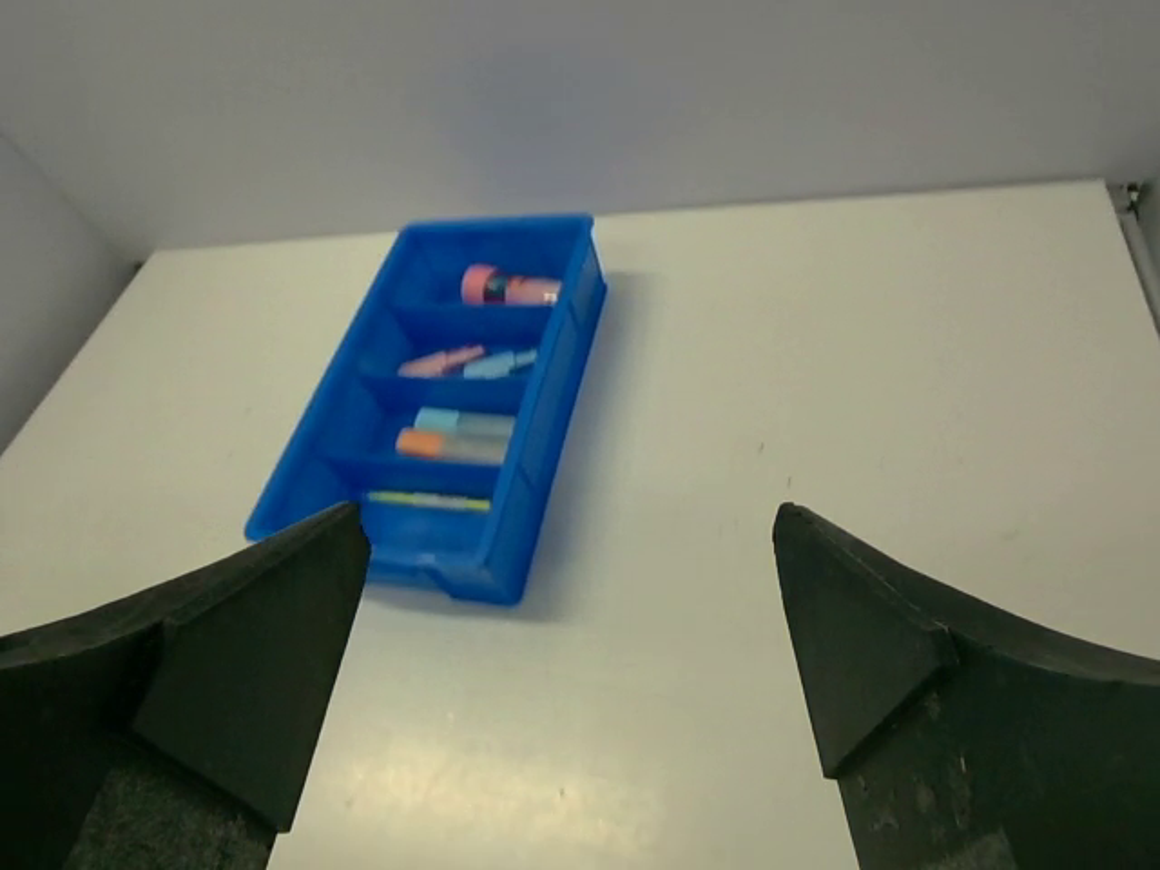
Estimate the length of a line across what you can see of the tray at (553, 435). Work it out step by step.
Real size ≈ 20.4 cm
Edge pixels: (334, 358), (568, 423)
Size in the image = √((568 - 334)² + (423 - 358)²) = 243 px
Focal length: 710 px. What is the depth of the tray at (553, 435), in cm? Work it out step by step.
Distance from the camera = focal length × real size / size in the image = 710 × 20.4 / 243 = 59.6 cm
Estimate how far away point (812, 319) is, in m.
0.604
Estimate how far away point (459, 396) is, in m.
0.594
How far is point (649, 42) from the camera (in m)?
0.616
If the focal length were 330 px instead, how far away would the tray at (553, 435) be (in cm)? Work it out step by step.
Distance from the camera = focal length × real size / size in the image = 330 × 20.4 / 243 = 27.7 cm
